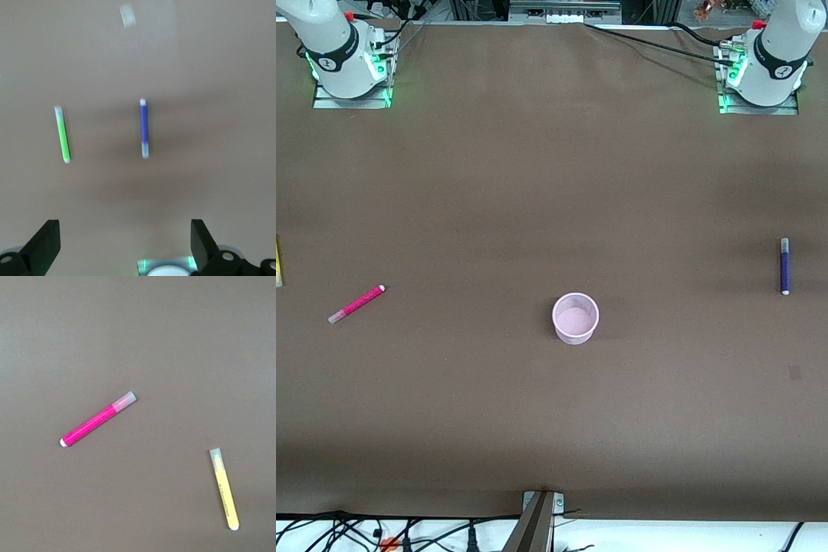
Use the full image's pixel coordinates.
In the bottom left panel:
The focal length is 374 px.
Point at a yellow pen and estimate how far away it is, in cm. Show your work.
Position in the image: (225, 488)
Opposite edges: (214, 448), (234, 530)
Span in pixels = √((234 − 214)² + (530 − 448)²) = 84 px
Actual span ≈ 13.5 cm
Depth = focal length × actual span ÷ span in pixels = 374 × 13.5 ÷ 84 = 60.1 cm
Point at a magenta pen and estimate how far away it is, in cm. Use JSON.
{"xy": [98, 419], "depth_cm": 57.1}
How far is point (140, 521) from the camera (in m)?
0.60
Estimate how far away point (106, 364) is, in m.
0.57
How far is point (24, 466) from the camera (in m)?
0.59
